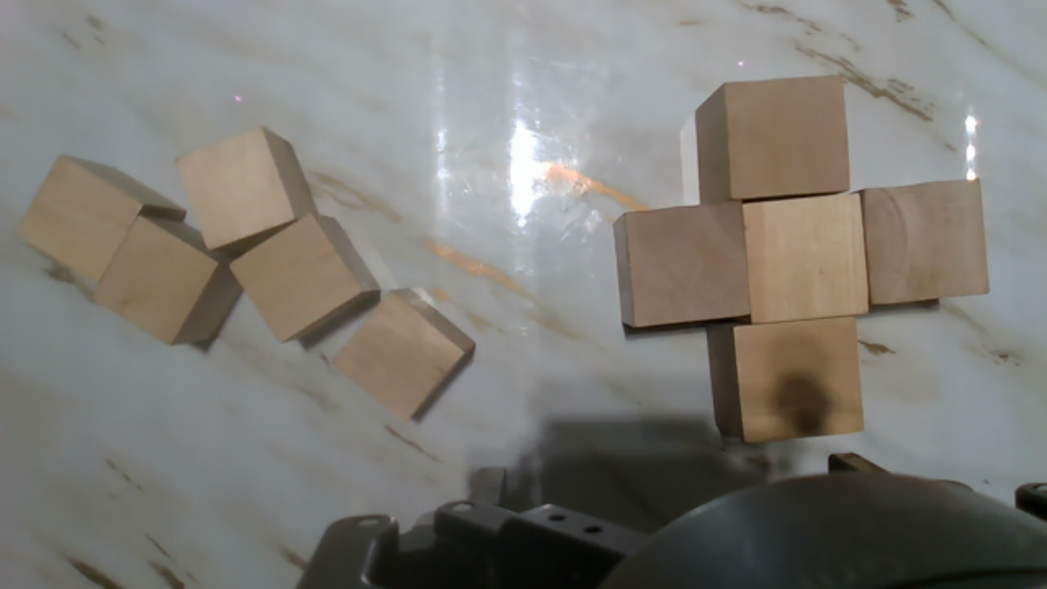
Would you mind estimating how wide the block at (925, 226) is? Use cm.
5.6
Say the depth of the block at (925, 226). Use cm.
36.7
